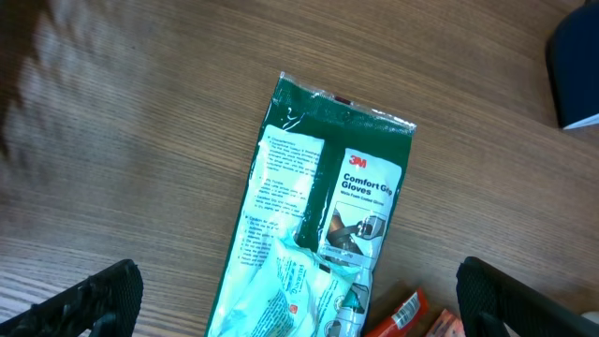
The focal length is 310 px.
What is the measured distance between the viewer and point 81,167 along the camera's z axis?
0.233 meters

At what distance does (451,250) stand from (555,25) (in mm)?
274

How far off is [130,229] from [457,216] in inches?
11.40

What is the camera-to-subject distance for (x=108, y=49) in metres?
0.242

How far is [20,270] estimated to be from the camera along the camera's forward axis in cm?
22.1

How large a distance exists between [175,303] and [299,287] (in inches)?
4.16

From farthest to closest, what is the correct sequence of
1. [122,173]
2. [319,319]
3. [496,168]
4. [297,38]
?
[496,168]
[297,38]
[122,173]
[319,319]

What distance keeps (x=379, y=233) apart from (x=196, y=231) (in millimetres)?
153

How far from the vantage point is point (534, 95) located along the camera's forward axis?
12.55 inches

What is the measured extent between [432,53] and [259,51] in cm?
17.0

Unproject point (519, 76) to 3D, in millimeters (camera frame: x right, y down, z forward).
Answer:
(231, -98, 317)

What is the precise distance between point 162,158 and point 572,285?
420 mm

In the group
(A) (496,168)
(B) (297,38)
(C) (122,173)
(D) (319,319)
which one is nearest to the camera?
(D) (319,319)

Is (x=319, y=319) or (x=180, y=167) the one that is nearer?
(x=319, y=319)

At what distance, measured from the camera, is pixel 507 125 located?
310mm

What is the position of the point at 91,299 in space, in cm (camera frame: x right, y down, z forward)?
(-5.0, 3.1, 7.2)

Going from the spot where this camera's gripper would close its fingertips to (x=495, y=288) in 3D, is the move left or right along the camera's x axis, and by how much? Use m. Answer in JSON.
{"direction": "right", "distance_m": 0.051}

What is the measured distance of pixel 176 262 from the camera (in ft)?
0.791

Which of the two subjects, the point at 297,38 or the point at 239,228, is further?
the point at 297,38

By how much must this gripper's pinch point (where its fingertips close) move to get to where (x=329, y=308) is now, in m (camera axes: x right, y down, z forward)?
(0.022, 0.067, 0.123)

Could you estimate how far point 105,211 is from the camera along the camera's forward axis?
234 mm

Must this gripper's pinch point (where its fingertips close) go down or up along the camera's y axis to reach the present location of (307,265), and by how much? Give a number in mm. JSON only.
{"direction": "down", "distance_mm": 34}

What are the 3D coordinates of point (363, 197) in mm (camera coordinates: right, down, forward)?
(53, 24, 260)

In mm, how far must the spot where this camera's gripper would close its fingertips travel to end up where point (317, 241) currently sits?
161

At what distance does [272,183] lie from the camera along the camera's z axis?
0.249m

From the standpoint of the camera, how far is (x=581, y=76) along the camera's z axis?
295mm
